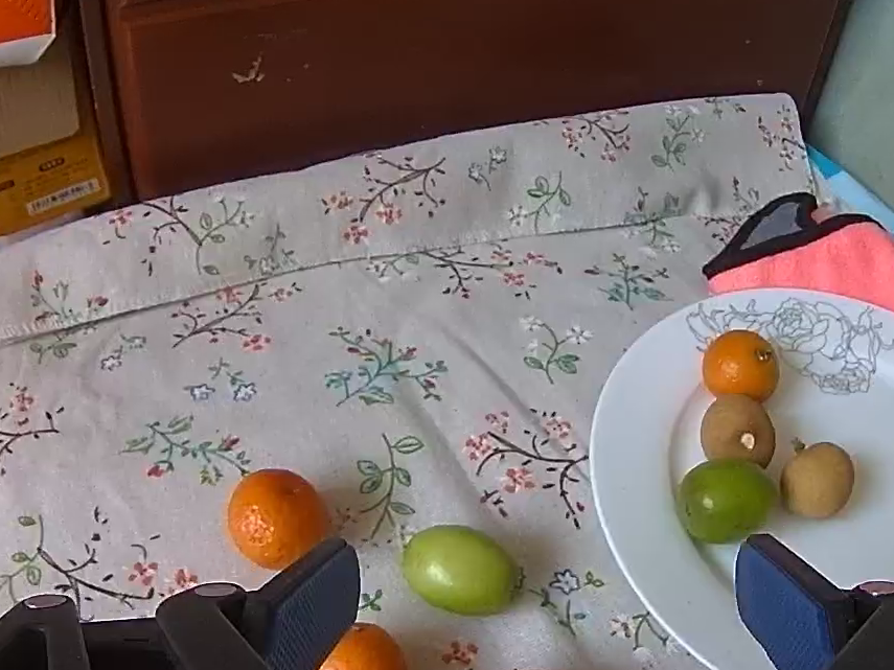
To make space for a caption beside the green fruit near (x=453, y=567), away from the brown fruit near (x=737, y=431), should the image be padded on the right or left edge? left
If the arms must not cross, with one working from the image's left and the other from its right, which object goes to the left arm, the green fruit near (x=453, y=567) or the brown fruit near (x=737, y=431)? the green fruit
